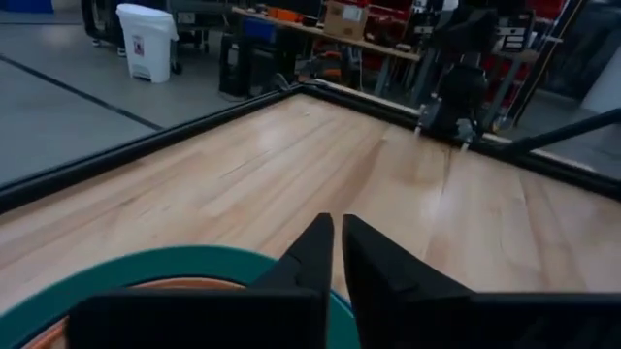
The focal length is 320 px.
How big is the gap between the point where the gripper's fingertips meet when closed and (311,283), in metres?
0.05

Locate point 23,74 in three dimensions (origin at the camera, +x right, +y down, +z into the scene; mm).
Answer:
(-2544, -911, 2737)

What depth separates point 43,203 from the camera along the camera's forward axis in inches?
12.53

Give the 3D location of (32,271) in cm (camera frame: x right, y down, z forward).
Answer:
(-22.9, 7.7, 25.4)

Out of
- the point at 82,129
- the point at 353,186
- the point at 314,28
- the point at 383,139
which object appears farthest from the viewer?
the point at 314,28

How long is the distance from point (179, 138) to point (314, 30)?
2.77 metres

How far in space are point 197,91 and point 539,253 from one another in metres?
3.30

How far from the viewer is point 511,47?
46.9cm

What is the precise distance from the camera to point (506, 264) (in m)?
0.39

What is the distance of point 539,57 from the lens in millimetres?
3178

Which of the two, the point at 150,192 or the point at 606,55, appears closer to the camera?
the point at 150,192

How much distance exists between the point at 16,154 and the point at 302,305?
245.9cm

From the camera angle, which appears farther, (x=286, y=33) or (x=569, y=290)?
(x=286, y=33)

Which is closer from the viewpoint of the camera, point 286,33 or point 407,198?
point 407,198

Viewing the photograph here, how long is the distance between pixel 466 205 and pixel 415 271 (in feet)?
1.59

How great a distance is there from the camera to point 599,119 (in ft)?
2.12

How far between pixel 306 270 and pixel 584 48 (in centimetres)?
568.6

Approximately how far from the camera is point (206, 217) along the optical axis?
350 mm

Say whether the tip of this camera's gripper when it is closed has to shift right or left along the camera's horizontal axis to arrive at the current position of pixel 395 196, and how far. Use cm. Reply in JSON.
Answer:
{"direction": "right", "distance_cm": 11.4}

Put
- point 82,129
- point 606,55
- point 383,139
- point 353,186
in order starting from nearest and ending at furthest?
point 353,186, point 383,139, point 82,129, point 606,55

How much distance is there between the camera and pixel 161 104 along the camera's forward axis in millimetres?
2773

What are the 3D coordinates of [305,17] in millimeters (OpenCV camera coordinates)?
(-79, -1603, 3137)

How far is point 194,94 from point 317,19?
144.1cm

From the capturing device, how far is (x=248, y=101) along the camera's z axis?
639 millimetres

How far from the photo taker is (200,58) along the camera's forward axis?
425.0 centimetres

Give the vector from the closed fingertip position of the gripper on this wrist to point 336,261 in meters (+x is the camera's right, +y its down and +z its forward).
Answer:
(0.014, 0.070, 0.224)

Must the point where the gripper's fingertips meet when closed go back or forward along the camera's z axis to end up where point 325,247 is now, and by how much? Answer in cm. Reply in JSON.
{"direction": "back", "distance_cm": 3.1}
